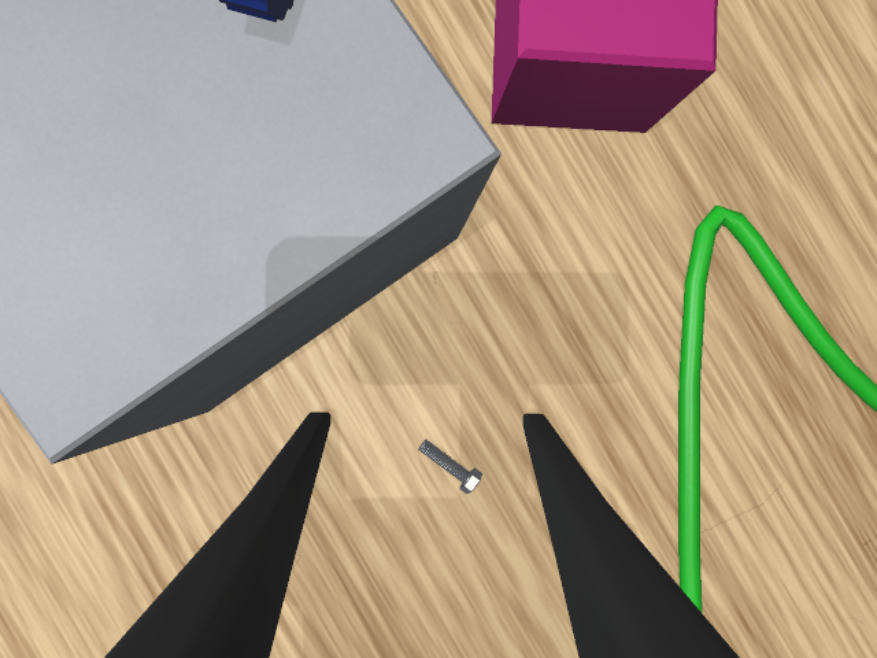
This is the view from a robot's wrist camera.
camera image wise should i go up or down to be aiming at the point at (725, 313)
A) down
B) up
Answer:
B) up
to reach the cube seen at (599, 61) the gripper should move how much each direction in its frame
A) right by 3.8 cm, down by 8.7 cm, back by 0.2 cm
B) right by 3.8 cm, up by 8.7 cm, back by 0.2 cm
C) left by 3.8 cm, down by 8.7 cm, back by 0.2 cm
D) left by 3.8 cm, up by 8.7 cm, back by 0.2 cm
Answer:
B) right by 3.8 cm, up by 8.7 cm, back by 0.2 cm
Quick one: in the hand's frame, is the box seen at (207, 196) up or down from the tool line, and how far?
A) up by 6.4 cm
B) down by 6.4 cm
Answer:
A) up by 6.4 cm
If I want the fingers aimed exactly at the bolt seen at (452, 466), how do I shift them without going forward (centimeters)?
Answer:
Right by 0.7 cm, down by 1.5 cm.
